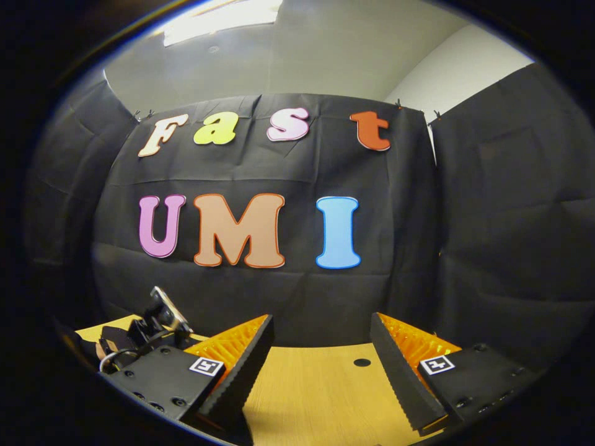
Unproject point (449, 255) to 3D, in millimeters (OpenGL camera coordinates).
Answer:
(644, -142, -688)

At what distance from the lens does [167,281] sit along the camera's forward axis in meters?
0.686

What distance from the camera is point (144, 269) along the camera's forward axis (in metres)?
0.698

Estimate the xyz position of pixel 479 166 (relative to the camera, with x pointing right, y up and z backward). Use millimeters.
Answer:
(746, 301, -574)

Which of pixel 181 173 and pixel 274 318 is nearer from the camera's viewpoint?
pixel 274 318

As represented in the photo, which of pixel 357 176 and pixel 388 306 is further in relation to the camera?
pixel 357 176

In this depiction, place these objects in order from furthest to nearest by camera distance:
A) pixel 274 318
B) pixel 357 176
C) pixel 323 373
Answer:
1. pixel 357 176
2. pixel 274 318
3. pixel 323 373

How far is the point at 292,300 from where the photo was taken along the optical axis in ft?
2.185

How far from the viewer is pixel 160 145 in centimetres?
81.4

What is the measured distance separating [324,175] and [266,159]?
0.247m

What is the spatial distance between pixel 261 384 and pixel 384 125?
1230 millimetres

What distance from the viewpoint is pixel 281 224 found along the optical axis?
72.5 cm

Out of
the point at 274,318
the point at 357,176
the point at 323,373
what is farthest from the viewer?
the point at 357,176

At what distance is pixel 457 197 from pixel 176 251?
47.93 inches

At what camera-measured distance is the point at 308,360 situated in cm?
48.9

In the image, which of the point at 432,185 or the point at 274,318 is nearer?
the point at 274,318

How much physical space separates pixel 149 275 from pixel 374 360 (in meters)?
0.948

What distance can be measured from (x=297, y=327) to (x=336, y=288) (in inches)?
8.65

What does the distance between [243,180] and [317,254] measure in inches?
16.80

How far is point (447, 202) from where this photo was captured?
29.44 inches

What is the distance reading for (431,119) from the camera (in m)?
0.895

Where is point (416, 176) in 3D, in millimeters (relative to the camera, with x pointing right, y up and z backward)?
(519, 252, -782)

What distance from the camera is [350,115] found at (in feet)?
2.772
